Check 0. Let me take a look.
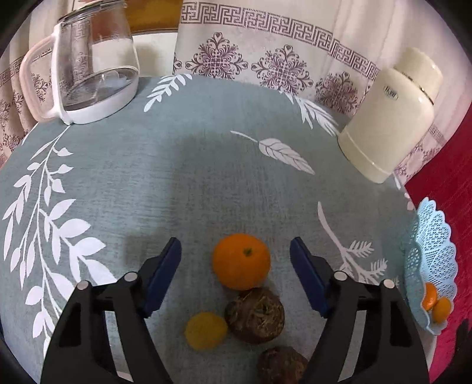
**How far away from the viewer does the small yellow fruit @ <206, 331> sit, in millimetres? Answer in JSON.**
{"result_mm": 85}

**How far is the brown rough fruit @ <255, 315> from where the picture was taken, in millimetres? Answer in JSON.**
{"result_mm": 94}

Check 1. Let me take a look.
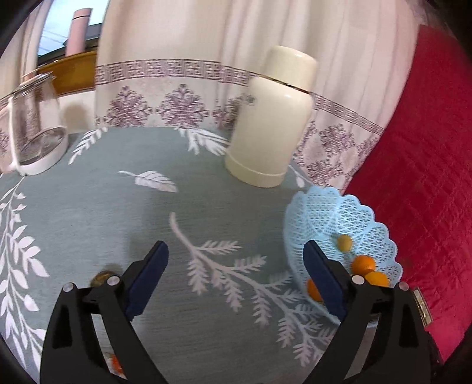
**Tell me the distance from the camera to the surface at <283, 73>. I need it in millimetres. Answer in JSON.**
{"result_mm": 223}

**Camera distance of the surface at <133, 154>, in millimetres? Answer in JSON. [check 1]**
{"result_mm": 301}

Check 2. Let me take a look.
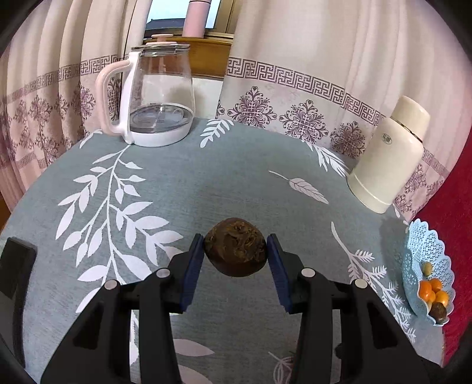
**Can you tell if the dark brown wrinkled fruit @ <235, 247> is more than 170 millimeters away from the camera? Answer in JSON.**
{"result": false}

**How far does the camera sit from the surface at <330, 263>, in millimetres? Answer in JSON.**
{"result_mm": 190}

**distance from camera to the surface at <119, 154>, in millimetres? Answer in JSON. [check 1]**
{"result_mm": 293}

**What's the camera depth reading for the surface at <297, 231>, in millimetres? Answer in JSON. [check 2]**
{"result_mm": 219}

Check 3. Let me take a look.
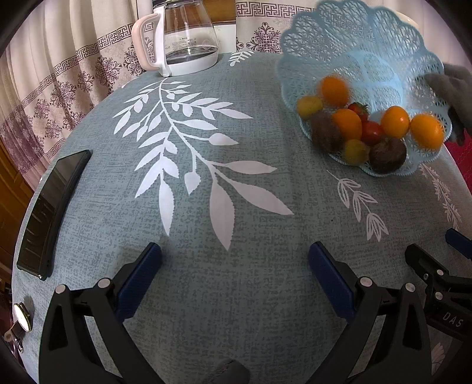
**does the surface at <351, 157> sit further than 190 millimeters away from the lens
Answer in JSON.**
{"result": false}

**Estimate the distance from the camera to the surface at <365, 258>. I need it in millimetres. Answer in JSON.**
{"result_mm": 99}

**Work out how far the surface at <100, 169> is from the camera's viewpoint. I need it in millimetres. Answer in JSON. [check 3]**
{"result_mm": 158}

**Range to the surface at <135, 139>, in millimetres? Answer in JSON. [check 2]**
{"result_mm": 289}

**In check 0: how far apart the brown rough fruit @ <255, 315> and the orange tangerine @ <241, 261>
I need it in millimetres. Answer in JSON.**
{"result_mm": 38}

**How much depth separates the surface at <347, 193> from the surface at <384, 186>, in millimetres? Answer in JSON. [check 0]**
{"result_mm": 41}

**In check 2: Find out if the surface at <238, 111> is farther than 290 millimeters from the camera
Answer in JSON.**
{"result": true}

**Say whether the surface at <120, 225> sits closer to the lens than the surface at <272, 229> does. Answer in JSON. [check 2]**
{"result": true}

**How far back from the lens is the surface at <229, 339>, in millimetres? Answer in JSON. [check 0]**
{"result_mm": 98}

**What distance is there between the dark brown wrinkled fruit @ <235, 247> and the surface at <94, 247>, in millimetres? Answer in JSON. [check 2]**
{"result_mm": 155}

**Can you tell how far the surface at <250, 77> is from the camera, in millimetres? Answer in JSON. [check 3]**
{"result_mm": 272}

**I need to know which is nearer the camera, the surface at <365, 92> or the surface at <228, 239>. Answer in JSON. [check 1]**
{"result": "surface at <228, 239>"}

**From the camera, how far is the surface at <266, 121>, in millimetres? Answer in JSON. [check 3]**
{"result_mm": 190}

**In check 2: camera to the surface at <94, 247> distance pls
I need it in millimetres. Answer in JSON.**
{"result_mm": 144}

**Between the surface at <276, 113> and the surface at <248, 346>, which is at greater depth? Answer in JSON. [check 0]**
{"result": "surface at <276, 113>"}

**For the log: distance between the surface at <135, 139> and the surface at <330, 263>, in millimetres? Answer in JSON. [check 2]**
{"result_mm": 368}

